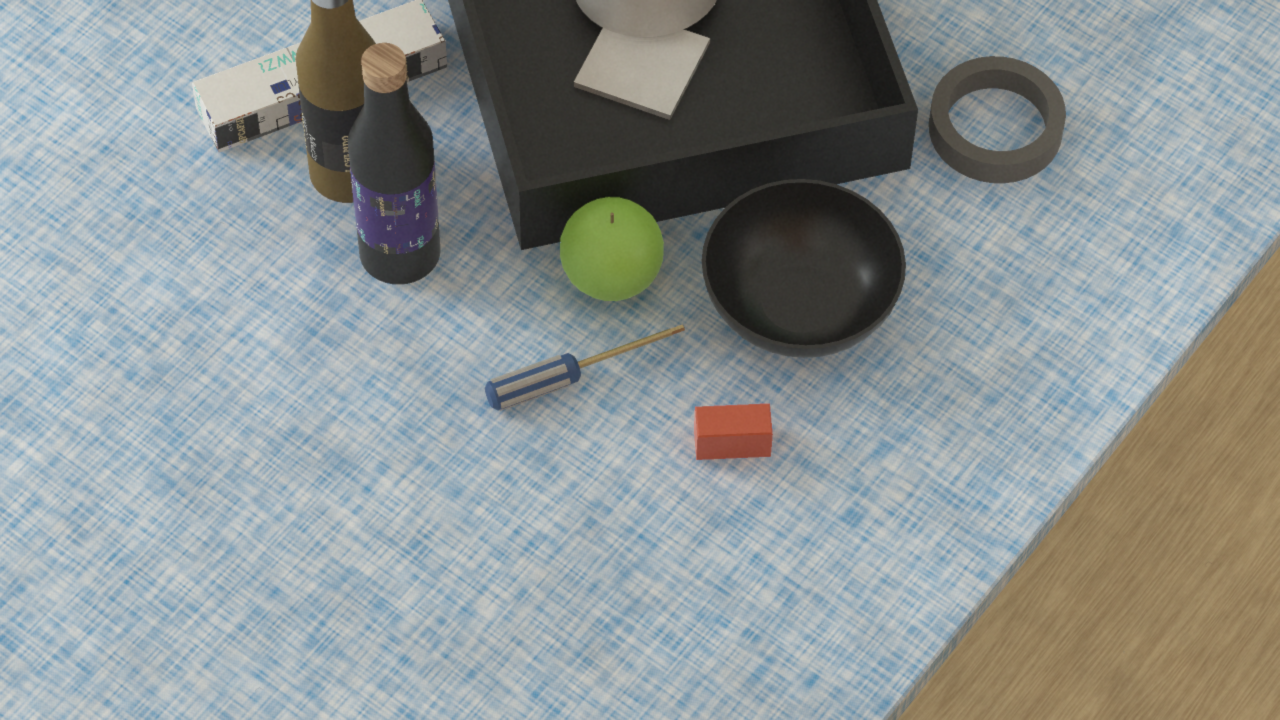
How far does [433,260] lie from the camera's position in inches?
98.99

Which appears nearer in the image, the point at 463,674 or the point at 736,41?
the point at 463,674

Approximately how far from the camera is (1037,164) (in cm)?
256.3

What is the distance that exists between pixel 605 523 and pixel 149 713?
1.123 ft

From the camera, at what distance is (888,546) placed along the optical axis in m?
2.403

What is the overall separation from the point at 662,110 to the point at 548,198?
0.152 meters

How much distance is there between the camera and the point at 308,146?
8.264ft

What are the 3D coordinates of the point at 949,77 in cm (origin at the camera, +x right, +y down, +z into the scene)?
(23.3, -21.3, 259.2)

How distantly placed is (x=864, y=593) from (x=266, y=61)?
615mm

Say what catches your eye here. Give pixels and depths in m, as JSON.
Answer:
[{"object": "tile", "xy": [642, 69], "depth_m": 2.611}, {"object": "bowl", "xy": [803, 267], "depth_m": 2.522}]

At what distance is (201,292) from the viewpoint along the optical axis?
2510 millimetres

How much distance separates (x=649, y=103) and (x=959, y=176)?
0.240 meters

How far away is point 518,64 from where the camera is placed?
8.596 ft

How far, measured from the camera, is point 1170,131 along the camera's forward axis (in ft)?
8.520

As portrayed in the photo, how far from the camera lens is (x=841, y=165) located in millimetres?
2548

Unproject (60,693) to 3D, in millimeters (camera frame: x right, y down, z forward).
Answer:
(-394, 227, 2334)
